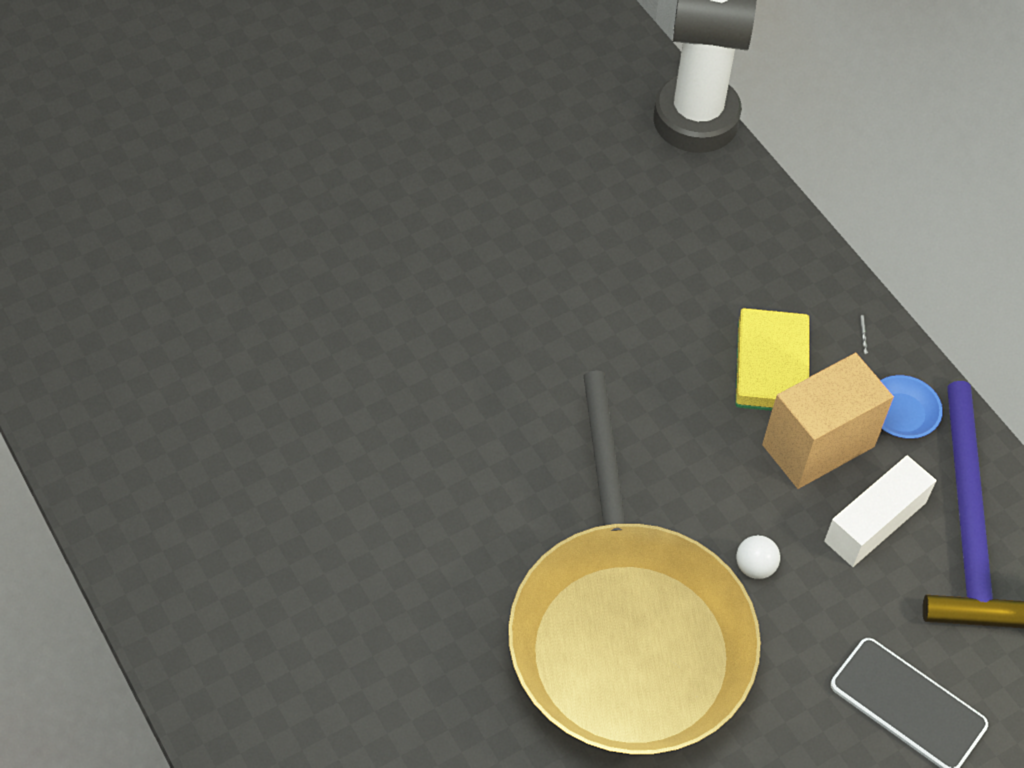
**Question:** Depth of the point at [685, 73] from the viewer?
a. 2.0 meters
b. 1.0 meters
c. 4.0 meters
**Answer:** a

**Question:** depth of the sponge at [770, 356]
a. 1.9 meters
b. 7.6 meters
c. 3.8 meters
**Answer:** a

**Question:** Could you work out the distance between the sponge at [770, 356] and the block at [879, 511]?
a. 0.2 meters
b. 0.4 meters
**Answer:** a

**Question:** what depth is the hammer at [971, 532] at
a. 0.6 meters
b. 3.1 meters
c. 1.8 meters
d. 1.0 meters
**Answer:** c

**Question:** camera-to-point at [666, 24] minus camera-to-block at [879, 511]?
a. 0.3 meters
b. 0.6 meters
c. 1.3 meters
d. 2.6 meters
**Answer:** c

